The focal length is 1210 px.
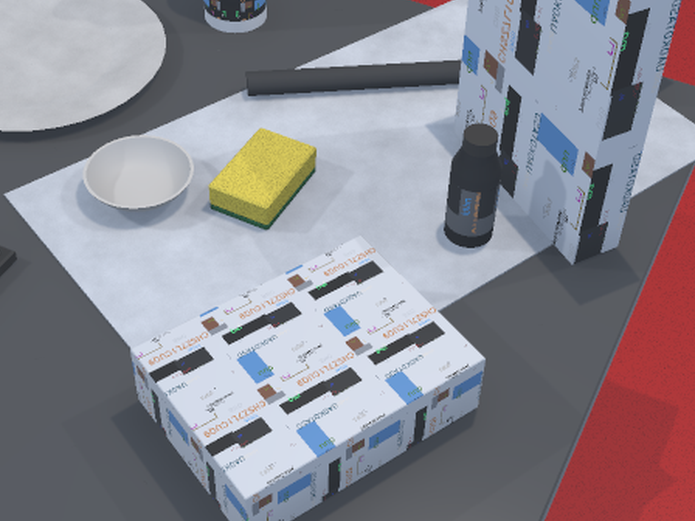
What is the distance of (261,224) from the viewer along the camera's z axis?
110.2 cm

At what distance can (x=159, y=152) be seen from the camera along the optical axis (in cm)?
115.4

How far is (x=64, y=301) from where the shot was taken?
1043 mm

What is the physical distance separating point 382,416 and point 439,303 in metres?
0.188

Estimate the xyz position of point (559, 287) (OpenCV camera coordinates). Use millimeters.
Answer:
(188, 24, 1067)

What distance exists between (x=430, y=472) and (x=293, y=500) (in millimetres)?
115

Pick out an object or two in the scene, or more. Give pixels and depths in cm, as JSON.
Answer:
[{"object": "plate", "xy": [33, 53], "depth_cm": 127.6}, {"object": "bowl", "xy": [138, 172], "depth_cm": 114.9}, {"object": "box", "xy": [306, 385], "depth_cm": 90.4}]

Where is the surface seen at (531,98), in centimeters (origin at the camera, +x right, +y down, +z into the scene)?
(16.1, -14.2, 105.1)

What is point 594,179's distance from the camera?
100.9cm

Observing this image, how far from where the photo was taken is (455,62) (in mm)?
1245

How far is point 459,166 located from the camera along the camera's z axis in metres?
1.040

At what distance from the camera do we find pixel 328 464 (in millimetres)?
877

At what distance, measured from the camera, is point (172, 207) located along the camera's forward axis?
3.686 feet
